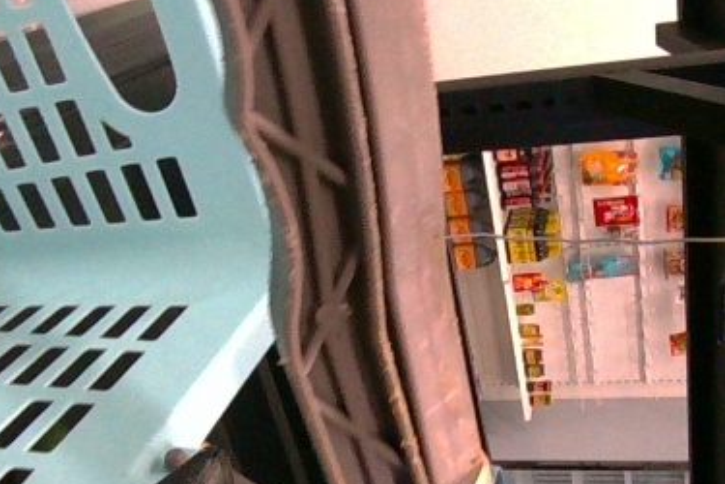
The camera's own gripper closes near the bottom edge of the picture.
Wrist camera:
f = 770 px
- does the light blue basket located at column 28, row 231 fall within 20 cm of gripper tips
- No.
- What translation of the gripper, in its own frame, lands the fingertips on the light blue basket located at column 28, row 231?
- 19.0 cm left, 5.8 cm down, 21.4 cm forward.
